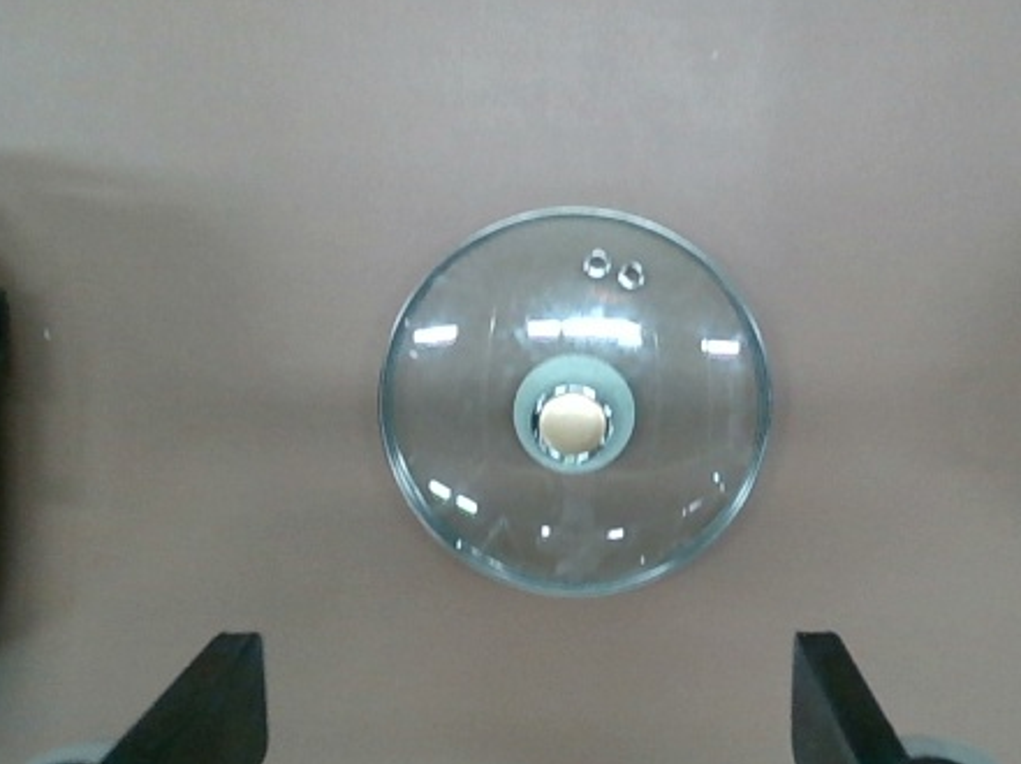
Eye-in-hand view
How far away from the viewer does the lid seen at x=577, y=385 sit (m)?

0.514 m

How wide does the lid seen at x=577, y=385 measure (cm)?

23.8 cm

